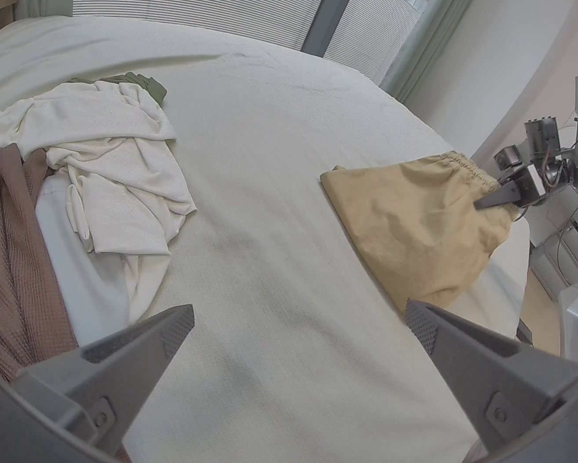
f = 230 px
Of pixel <289, 331> and pixel <408, 190>, which lies nearer to the camera?
pixel <289, 331>
Report the depth value at pixel <243, 310>. [centimeters]
18.7
Who's farther from the camera here, pixel <231, 306> or pixel <293, 18>?
pixel <293, 18>
What's the camera depth reading for pixel <239, 276> (centimeters)?
20.3
Is the separation between pixel <328, 235> and the camera under 50 cm?
Yes.
